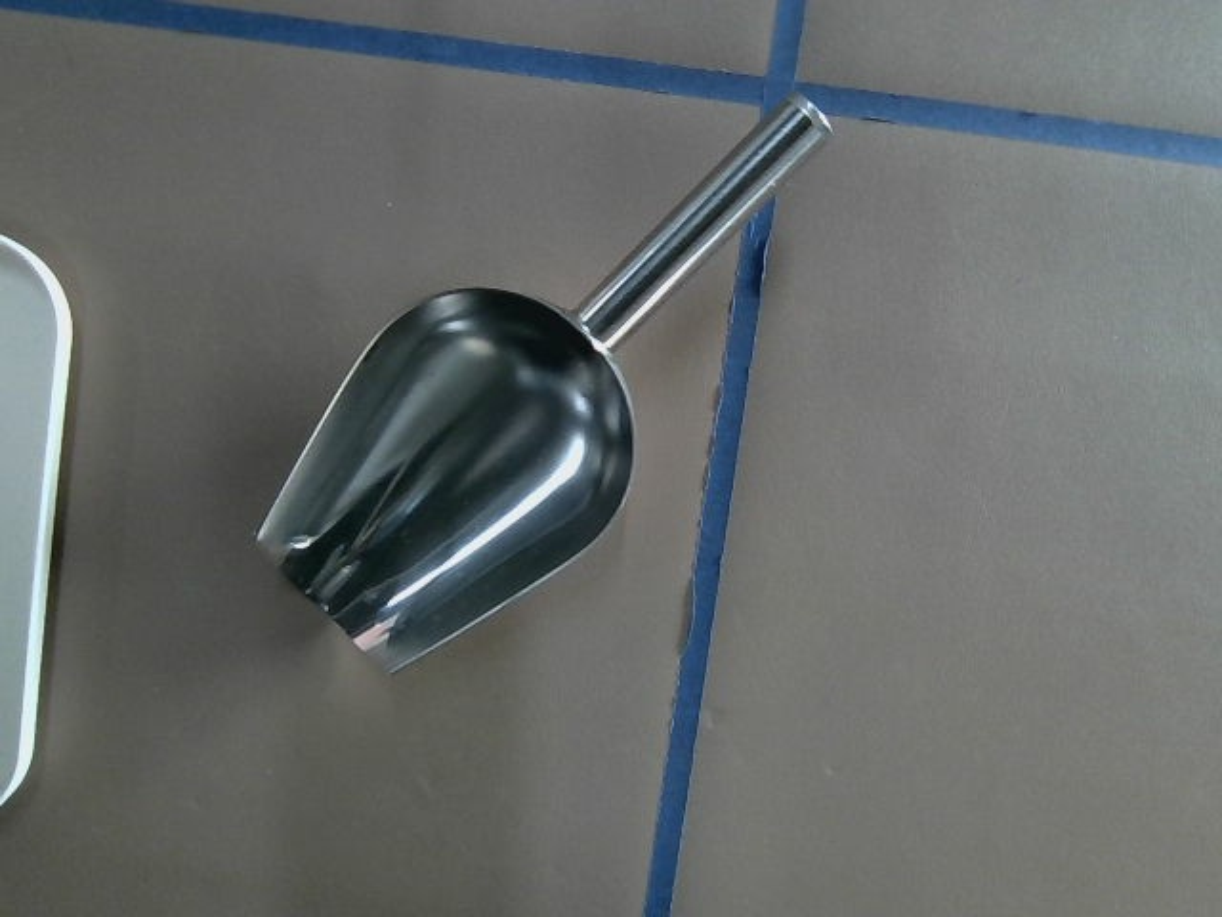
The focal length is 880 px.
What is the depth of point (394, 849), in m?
0.34
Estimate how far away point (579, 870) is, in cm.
33.8
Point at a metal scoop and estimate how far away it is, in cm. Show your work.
Position in the image: (464, 467)
Edges: (320, 603), (814, 108)
Apparent span = √((814 - 320)² + (603 - 108)²) = 699 px
Physical span ≈ 23.7 cm
Depth = focal length × physical span / apparent span = 880 × 23.7 / 699 = 29.8 cm
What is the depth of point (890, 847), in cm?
33.5
